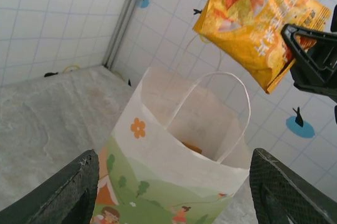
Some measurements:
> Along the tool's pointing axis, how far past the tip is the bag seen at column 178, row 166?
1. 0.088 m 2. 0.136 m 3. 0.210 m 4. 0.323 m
2
